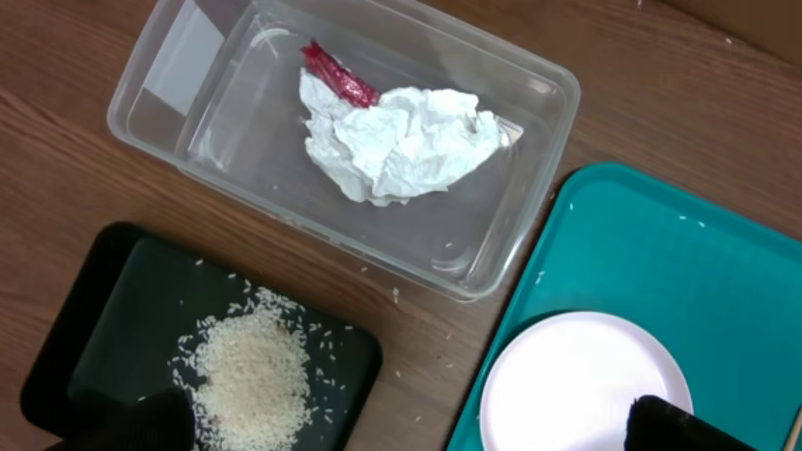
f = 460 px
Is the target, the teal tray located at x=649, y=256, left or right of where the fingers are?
right
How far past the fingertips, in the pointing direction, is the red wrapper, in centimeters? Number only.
34.3
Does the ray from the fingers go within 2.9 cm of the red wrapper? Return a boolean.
False
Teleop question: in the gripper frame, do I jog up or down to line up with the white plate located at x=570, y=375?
down
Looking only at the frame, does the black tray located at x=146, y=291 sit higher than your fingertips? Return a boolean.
True
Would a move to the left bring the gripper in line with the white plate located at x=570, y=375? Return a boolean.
False
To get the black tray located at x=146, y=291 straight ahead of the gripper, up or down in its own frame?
down
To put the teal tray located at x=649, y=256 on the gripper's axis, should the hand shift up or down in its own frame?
down
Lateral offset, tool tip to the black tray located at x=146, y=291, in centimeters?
24.7 left
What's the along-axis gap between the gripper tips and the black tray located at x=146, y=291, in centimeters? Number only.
29.2
